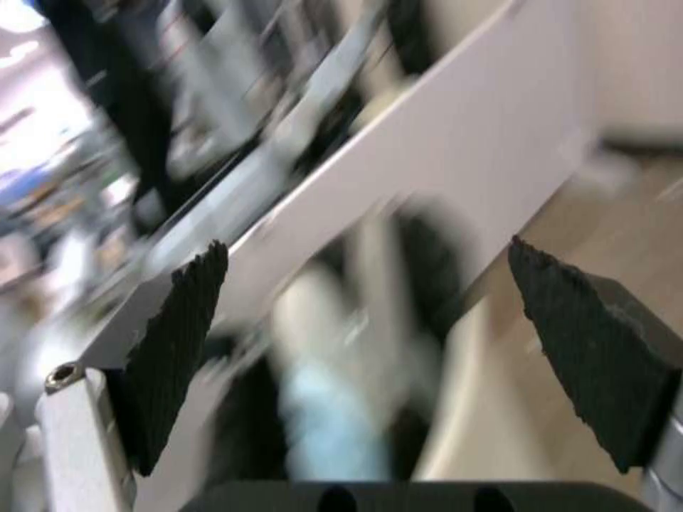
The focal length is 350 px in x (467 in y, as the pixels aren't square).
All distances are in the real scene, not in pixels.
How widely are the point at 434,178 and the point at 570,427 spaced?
460 millimetres

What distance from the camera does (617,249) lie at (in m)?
0.80

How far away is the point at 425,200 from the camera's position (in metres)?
0.82

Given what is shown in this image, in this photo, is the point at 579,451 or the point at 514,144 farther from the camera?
the point at 514,144

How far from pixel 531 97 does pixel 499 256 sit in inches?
13.23

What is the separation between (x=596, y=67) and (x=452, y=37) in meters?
0.42

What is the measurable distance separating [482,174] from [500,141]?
0.296ft

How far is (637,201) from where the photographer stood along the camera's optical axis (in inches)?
33.74

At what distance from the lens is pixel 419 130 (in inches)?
30.69

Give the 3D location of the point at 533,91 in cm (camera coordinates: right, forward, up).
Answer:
(52.7, 94.0, 33.8)

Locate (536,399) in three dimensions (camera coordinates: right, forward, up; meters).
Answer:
(0.370, 0.653, -0.204)

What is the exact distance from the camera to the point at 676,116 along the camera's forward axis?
71.8 centimetres

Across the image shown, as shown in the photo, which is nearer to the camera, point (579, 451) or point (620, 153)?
point (579, 451)

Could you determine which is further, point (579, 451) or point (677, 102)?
point (677, 102)

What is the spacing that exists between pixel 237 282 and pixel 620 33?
0.88 meters

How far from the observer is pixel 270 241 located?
2.135 feet

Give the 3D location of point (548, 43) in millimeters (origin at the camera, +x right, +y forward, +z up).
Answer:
(515, 852, 395)

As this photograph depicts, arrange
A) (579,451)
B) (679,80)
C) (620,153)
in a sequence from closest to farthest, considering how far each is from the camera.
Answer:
1. (579,451)
2. (679,80)
3. (620,153)

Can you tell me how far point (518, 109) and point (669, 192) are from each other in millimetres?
361

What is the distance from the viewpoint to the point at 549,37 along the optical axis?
0.84 m

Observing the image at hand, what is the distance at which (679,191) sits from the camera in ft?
2.54

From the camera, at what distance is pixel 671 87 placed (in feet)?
2.31

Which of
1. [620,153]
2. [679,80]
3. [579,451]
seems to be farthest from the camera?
[620,153]
